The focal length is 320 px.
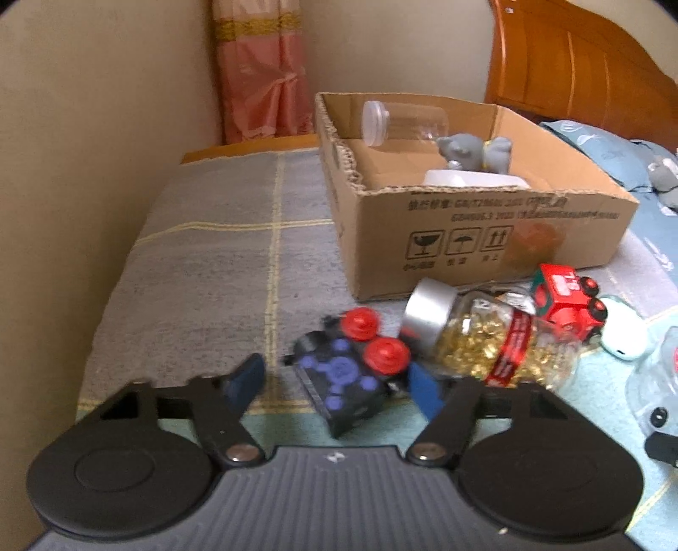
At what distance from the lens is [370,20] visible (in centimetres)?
78.5

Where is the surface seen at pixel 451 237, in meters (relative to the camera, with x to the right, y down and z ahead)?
(0.063, -0.025, 0.162)

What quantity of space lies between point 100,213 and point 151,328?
0.605ft

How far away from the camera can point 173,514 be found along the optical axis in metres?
0.038

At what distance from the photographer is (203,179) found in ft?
0.989

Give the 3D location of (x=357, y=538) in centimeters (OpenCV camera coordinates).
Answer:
(0.3, 4.0, 3.8)

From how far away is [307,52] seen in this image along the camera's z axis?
853mm

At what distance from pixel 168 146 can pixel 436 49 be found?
0.999m

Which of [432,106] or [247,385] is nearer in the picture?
[247,385]

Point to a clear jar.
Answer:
(403, 123)

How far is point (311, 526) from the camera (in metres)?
0.040

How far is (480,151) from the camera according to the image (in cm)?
25.2

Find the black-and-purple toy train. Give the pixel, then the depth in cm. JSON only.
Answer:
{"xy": [348, 377], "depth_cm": 13.1}

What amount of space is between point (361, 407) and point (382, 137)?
0.280 meters

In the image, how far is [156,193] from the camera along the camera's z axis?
1.282 feet

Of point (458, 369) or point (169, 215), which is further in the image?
point (169, 215)

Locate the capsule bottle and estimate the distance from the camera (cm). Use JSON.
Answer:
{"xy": [487, 339], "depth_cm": 13.0}

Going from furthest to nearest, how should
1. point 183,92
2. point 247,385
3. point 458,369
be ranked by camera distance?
point 183,92 > point 458,369 > point 247,385

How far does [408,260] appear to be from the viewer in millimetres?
168

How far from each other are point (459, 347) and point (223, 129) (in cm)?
88.2

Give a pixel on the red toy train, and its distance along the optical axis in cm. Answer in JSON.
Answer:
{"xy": [566, 301], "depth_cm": 15.9}
